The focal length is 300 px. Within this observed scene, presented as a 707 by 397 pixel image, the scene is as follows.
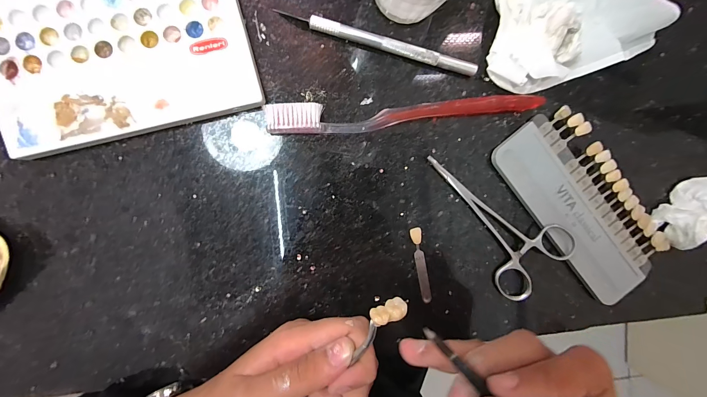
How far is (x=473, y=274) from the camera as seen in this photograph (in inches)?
8.68

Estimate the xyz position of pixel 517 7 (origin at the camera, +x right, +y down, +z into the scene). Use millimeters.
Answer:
(110, -128, 199)

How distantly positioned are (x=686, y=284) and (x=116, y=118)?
42.4cm

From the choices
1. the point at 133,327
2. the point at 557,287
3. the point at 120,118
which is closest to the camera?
the point at 120,118

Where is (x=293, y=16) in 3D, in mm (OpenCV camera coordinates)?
(-40, -121, 198)

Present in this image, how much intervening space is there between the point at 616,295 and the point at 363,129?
0.226 meters

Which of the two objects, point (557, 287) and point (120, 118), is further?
point (557, 287)

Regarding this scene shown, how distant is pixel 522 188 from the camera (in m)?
0.213

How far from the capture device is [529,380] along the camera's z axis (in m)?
0.125

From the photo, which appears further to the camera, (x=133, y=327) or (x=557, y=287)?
(x=557, y=287)

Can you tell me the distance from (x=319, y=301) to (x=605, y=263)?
21.3 cm

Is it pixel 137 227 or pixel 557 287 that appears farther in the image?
pixel 557 287

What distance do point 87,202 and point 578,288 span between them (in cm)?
35.4

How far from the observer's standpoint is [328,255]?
0.692 ft

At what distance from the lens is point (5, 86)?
176mm

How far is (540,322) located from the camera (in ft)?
0.743

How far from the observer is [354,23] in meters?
0.200

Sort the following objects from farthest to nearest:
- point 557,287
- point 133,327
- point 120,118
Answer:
point 557,287
point 133,327
point 120,118

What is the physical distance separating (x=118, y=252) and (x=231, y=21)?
169 mm

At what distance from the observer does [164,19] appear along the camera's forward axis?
18.2cm

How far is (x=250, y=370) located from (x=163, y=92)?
0.172 meters

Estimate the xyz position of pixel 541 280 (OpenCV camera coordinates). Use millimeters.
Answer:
(143, 62, 225)

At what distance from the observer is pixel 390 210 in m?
0.212
